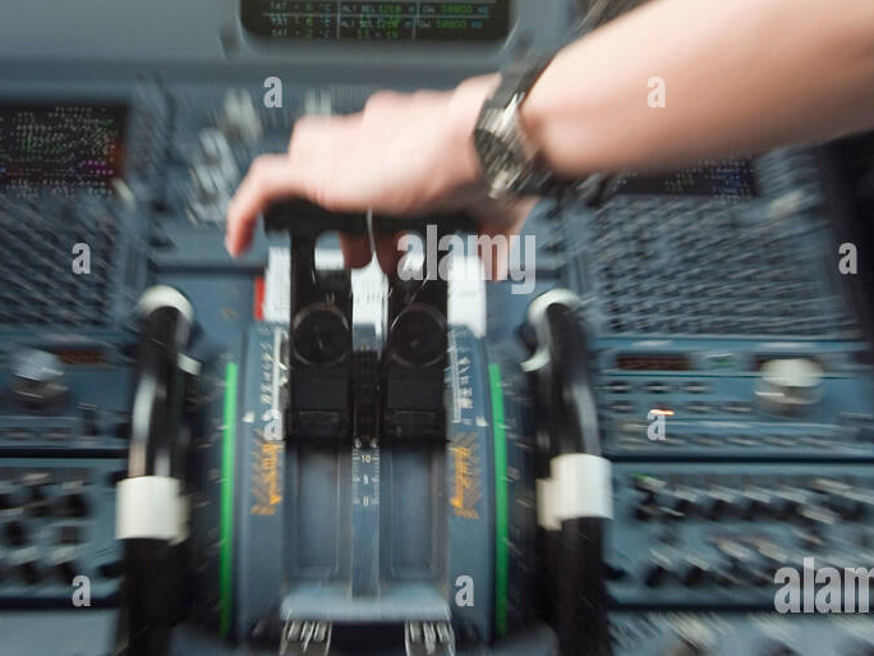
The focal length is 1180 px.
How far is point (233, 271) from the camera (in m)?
0.692
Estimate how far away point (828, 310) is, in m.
0.682
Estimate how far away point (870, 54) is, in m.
0.442
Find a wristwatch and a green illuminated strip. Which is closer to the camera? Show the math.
Wristwatch: pixel (518, 154), depth: about 49.7 cm
Green illuminated strip: pixel (226, 510), depth: about 56.4 cm
Comparison: 49.7 < 56.4
Closer to the camera: wristwatch
